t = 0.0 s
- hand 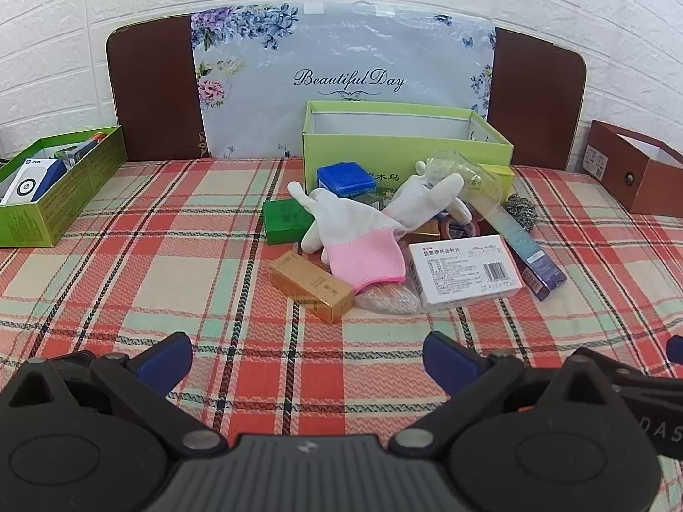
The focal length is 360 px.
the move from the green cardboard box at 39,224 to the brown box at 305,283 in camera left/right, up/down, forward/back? right: 35.2 cm, then down: 6.3 cm, then back: 5.1 cm
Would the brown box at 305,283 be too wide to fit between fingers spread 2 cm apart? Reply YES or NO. YES
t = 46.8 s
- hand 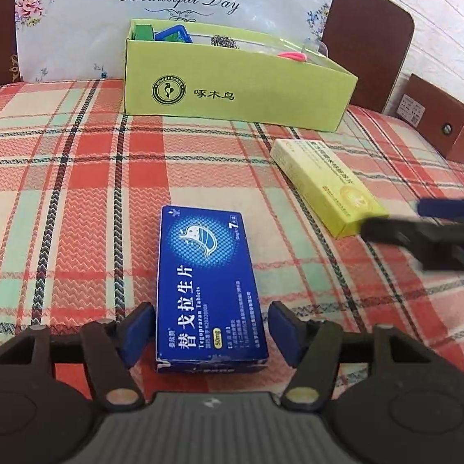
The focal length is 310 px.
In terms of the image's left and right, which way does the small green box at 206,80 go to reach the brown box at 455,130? right
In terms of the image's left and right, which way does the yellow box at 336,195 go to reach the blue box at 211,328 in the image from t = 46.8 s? left
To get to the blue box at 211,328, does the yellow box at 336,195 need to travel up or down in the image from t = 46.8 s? down
